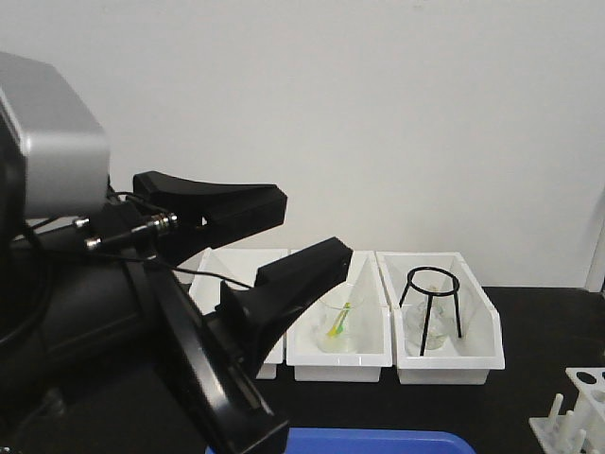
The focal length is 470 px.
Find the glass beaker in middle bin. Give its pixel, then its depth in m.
(339, 338), 0.805 m
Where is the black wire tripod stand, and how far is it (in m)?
(408, 277), 0.858 m
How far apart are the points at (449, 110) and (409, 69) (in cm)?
10.3
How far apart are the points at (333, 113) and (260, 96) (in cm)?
13.1
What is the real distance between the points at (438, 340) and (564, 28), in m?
0.55
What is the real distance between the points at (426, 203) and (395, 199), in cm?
6.0
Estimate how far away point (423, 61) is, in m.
0.78
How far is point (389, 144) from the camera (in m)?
0.84
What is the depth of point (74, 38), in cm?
77.6
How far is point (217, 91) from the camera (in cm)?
80.6
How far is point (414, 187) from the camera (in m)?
0.87
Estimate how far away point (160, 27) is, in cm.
76.9
